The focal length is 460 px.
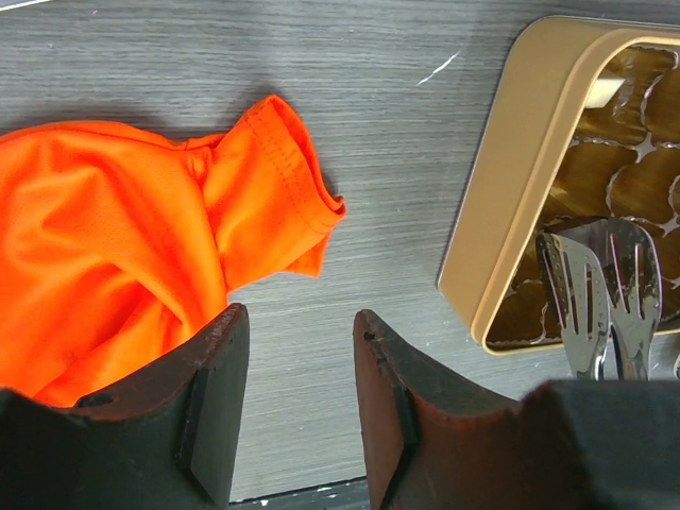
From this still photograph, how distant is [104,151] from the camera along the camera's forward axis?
7.57 inches

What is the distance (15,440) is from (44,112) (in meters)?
0.200

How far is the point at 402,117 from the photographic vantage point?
24.2cm

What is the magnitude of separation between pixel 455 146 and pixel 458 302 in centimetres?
9.7

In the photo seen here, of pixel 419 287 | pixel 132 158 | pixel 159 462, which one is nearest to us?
pixel 159 462

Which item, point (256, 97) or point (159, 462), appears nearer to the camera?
point (159, 462)

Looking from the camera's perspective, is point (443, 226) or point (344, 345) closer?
point (443, 226)

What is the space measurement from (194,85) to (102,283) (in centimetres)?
10.6

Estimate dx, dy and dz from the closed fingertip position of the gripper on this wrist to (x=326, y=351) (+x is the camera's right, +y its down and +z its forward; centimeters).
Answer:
(0.3, 5.0, 18.0)

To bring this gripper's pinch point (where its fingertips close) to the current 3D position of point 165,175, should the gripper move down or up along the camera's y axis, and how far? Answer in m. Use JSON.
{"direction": "up", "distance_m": 0.055}

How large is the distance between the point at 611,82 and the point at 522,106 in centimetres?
4.2

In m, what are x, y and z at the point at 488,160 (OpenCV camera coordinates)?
(0.081, -0.052, 0.258)

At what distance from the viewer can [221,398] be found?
0.098 meters

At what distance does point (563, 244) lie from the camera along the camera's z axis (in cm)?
23.9

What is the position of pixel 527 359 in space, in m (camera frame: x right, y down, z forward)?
(0.162, 0.091, 0.409)

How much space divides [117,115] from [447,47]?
0.524 ft

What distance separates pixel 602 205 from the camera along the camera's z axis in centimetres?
25.1

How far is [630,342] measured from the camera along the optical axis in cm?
21.4

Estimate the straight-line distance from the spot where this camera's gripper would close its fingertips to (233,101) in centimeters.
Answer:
11.5

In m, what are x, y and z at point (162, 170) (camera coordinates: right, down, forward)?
(-0.080, -0.038, 0.201)

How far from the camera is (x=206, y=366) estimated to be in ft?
0.296

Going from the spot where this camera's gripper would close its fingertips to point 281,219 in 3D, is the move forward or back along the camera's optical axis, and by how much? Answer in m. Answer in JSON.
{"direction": "forward", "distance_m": 0.073}

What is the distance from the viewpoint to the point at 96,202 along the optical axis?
0.197 m

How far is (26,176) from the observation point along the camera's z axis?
0.185 metres

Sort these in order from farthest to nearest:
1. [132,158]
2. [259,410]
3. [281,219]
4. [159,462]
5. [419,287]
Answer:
[259,410] → [419,287] → [281,219] → [132,158] → [159,462]

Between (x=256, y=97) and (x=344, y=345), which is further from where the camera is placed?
(x=344, y=345)

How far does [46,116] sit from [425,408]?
8.06 inches
